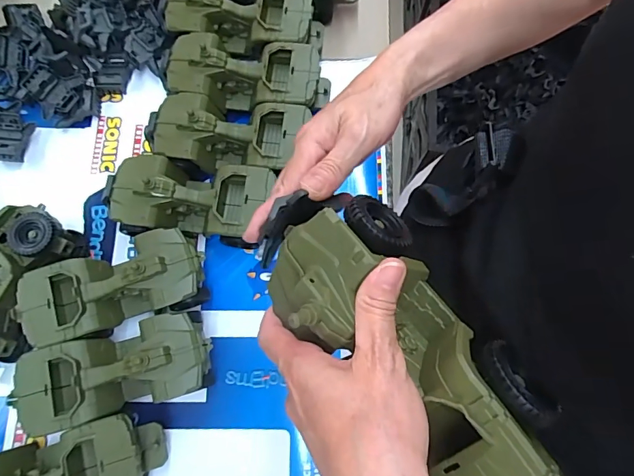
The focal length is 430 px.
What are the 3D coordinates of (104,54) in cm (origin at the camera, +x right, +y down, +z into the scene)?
(-26.9, -23.3, 55.0)

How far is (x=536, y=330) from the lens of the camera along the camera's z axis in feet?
0.70

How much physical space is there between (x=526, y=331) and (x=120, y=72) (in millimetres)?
553

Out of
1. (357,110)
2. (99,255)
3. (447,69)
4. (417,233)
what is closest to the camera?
(357,110)

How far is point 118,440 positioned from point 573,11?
522 millimetres

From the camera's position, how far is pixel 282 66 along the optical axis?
0.52 meters

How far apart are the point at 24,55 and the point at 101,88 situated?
10.0 centimetres

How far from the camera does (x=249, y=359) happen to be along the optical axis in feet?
1.58

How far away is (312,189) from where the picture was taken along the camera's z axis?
0.885ft

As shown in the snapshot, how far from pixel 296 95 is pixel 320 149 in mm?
222

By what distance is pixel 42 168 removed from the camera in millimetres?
529

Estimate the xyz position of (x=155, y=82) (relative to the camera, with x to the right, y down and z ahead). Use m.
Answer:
(-0.204, -0.197, 0.549)

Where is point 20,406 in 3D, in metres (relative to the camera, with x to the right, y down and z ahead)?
(-0.273, 0.155, 0.400)

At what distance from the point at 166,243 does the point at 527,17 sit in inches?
14.60

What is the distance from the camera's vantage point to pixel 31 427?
0.39 m

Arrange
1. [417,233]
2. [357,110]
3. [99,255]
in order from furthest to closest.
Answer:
1. [99,255]
2. [417,233]
3. [357,110]

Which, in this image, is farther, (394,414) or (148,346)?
(148,346)

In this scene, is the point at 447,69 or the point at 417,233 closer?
the point at 447,69

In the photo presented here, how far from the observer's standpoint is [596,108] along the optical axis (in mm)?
179

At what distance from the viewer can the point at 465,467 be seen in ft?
0.65

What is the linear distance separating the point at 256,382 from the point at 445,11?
392mm

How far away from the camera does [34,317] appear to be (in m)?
0.42

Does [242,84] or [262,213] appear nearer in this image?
[262,213]
